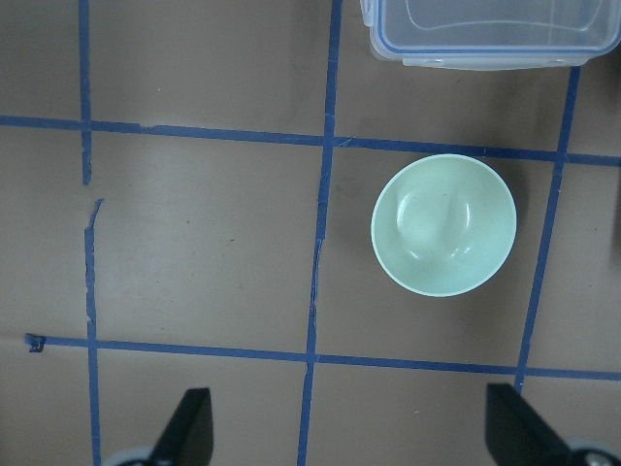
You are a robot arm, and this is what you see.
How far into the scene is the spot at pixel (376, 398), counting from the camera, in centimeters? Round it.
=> 52 centimeters
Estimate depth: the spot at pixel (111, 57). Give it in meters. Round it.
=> 0.44 meters
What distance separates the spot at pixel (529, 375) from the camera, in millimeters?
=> 511 millimeters
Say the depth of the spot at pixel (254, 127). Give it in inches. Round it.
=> 18 inches
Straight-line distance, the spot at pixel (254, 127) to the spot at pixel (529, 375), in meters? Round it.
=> 0.41 meters
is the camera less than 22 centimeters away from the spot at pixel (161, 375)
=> no
